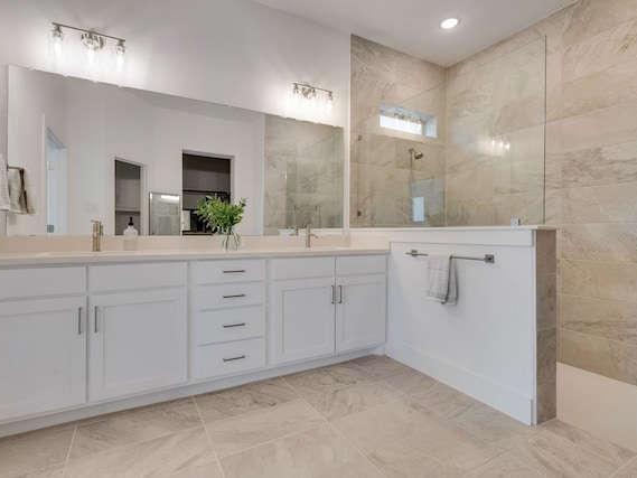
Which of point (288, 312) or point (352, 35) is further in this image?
point (352, 35)

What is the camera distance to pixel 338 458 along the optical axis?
56.5 inches

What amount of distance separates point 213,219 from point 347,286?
41.7 inches

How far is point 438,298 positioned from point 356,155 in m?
1.54

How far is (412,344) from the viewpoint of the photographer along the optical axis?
94.7 inches

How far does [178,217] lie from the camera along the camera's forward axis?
2286 mm

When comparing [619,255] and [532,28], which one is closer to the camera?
[619,255]

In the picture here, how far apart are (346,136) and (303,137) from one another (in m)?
0.43

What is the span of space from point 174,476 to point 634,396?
257cm

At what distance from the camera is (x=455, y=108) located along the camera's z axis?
313cm

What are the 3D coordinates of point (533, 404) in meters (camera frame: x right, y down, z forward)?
(1.07, 0.82, 1.69)

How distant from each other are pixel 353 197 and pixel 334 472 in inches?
85.5

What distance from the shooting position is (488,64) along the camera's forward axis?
2929mm

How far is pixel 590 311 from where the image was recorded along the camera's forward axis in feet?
8.03

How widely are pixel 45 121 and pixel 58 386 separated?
1.48 meters

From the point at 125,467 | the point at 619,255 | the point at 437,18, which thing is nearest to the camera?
the point at 125,467

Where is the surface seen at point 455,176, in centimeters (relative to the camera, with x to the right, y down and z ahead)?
(123, -57, 305)

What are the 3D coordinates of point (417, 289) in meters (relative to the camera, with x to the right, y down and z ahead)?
(0.69, 0.35, 2.37)

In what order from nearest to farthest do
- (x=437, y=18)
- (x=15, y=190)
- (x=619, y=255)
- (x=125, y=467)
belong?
(x=125, y=467) < (x=15, y=190) < (x=619, y=255) < (x=437, y=18)

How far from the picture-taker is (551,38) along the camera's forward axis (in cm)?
272

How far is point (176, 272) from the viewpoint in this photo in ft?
6.05

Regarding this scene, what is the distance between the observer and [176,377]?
6.06ft

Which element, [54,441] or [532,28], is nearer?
[54,441]
